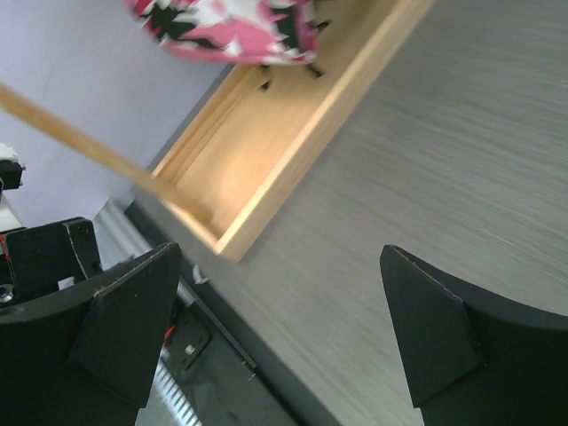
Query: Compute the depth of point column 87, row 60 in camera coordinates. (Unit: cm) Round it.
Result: 57
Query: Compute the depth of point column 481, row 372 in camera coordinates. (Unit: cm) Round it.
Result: 7
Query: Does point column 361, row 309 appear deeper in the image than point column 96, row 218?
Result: no
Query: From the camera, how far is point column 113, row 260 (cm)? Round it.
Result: 66
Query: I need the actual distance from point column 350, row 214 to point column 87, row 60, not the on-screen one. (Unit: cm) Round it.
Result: 50
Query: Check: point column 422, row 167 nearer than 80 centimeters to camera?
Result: yes
